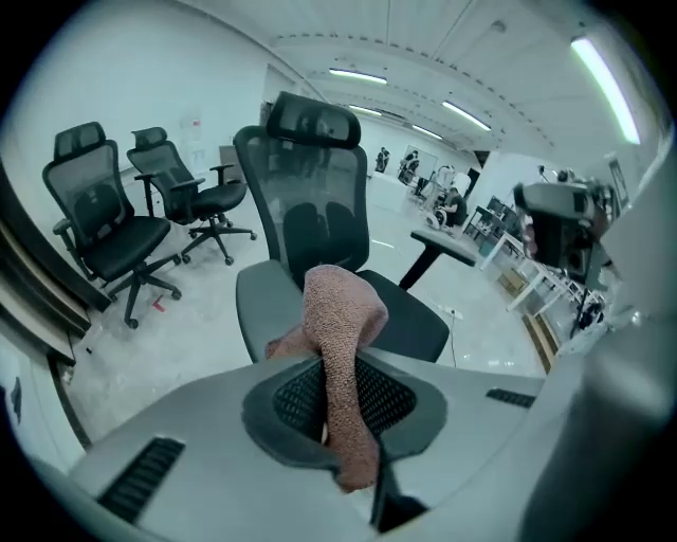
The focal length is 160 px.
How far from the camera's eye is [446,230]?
3.217 m

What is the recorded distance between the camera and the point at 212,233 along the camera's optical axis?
115.4 cm

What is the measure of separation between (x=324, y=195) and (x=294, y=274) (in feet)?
1.002

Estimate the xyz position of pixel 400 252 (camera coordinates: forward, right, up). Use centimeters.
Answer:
(191.2, 77.3, 21.1)

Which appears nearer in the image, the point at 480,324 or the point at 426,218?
the point at 480,324

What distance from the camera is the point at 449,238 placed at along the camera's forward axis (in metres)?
2.919

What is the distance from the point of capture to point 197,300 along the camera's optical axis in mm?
836

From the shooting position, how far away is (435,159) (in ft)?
13.788

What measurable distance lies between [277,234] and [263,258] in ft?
3.070

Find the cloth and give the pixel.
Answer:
(341, 329)

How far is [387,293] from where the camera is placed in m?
0.626

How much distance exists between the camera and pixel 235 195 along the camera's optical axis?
100.7cm

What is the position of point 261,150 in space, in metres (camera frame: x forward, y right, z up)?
(0.382, -0.227, 0.352)

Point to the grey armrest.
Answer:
[262, 308]

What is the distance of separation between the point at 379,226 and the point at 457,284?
138.9cm

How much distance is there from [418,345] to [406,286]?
10.44 inches

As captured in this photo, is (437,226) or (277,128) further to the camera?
(437,226)

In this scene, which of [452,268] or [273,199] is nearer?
[273,199]

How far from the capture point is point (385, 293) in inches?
24.62
